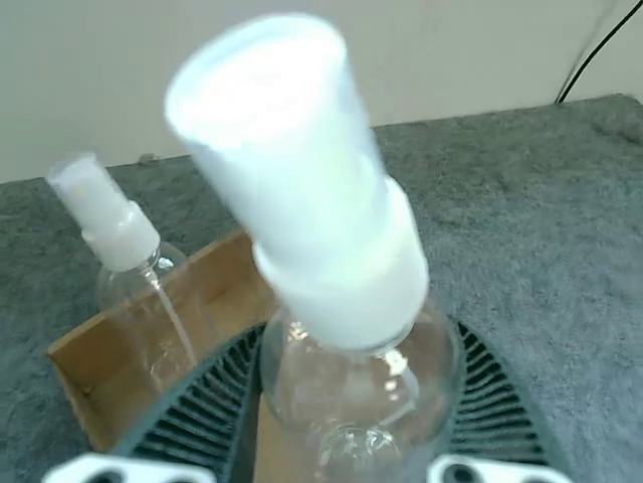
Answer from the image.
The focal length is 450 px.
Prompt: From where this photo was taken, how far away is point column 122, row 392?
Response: 24.8 centimeters.

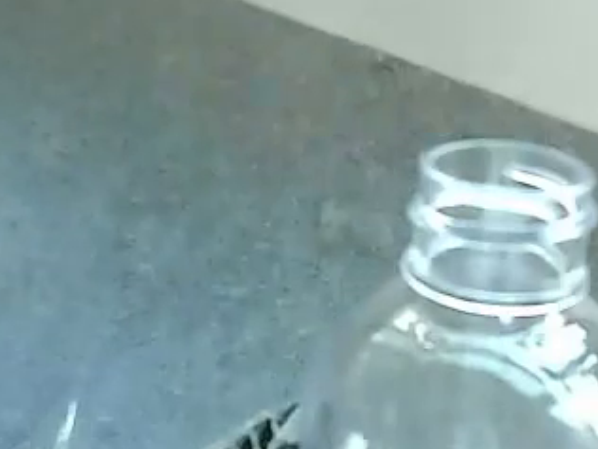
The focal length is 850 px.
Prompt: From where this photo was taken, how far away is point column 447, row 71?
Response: 47.7 centimeters.

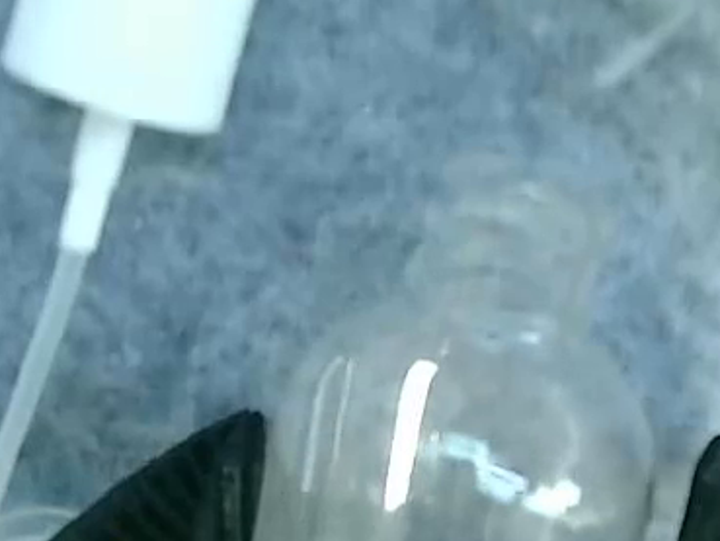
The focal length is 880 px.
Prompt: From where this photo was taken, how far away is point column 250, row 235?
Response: 10.9 centimeters.

